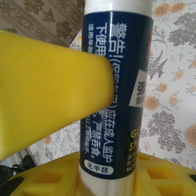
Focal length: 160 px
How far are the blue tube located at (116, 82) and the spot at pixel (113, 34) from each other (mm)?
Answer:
It comes to 14 millimetres.
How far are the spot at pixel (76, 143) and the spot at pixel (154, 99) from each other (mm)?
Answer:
It comes to 227 millimetres.
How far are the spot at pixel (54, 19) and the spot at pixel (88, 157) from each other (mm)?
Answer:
It comes to 643 millimetres.
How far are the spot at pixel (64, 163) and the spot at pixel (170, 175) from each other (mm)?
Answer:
It comes to 47 millimetres.
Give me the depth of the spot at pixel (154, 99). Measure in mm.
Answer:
334 millimetres, roughly.
